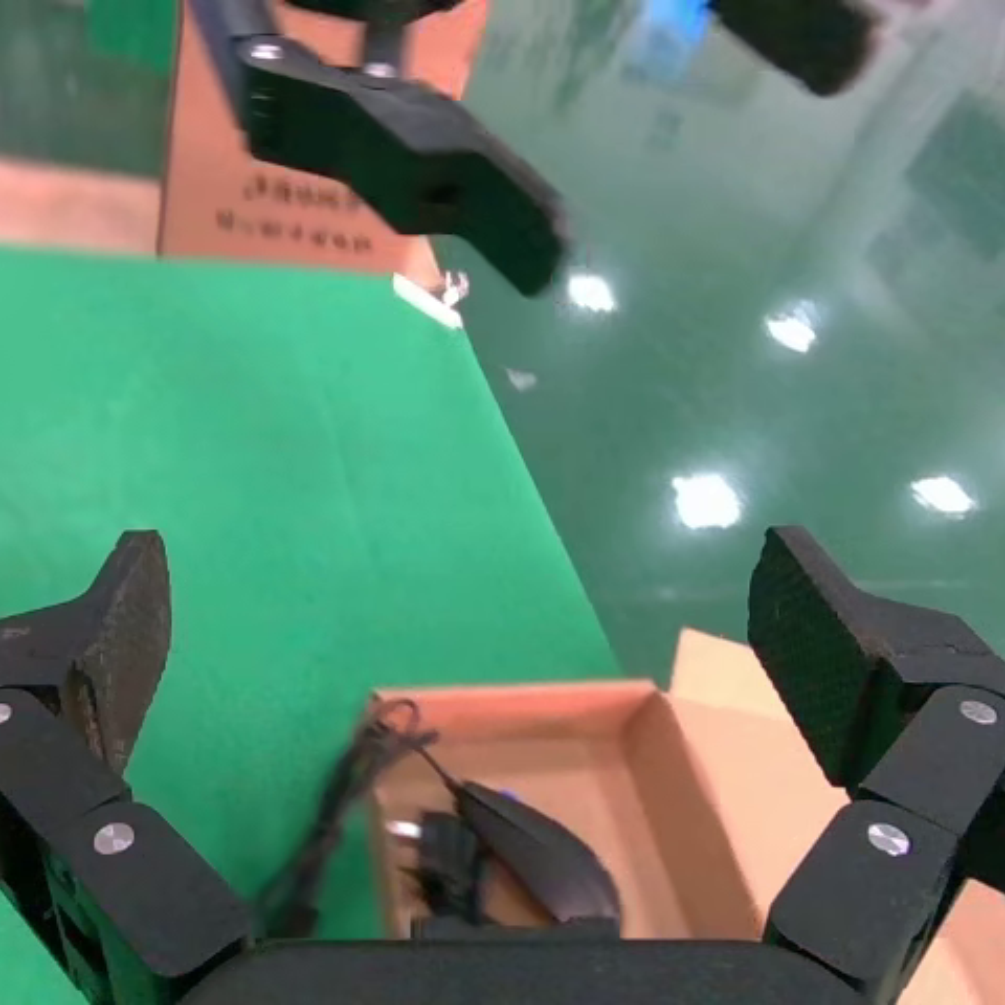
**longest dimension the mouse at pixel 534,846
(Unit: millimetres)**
93 mm.

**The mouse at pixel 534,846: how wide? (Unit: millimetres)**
The mouse at pixel 534,846: about 37 mm.

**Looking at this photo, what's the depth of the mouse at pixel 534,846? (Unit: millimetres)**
Somewhere near 466 mm.

